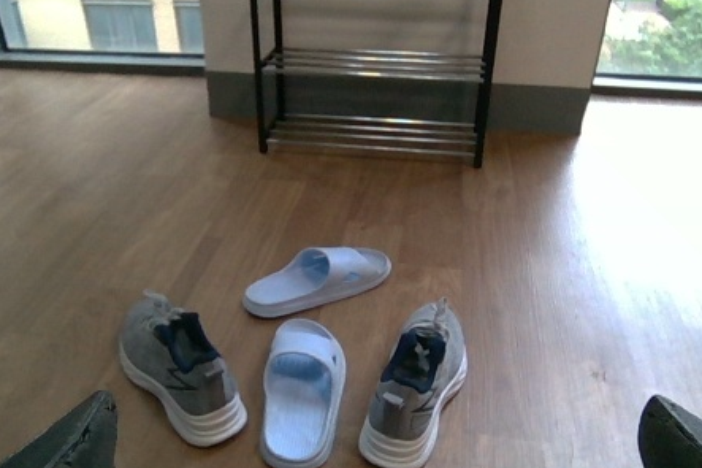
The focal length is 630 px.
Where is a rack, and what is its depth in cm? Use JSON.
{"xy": [458, 137], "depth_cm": 156.7}
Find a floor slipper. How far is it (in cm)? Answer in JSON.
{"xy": [324, 275], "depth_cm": 96.7}
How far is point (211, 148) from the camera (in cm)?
149.5
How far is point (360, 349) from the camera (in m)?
0.885
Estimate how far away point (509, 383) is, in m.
0.826
